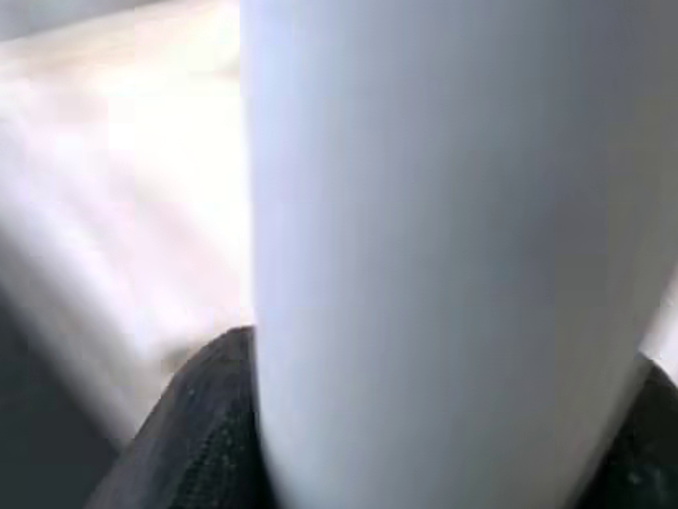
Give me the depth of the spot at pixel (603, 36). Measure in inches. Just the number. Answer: 1.9
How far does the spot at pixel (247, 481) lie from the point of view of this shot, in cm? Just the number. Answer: 6.5
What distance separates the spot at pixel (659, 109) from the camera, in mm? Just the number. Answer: 50
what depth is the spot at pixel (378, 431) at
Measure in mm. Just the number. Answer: 56
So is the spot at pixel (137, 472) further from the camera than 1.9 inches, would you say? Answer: yes
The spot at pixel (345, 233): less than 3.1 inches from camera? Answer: yes
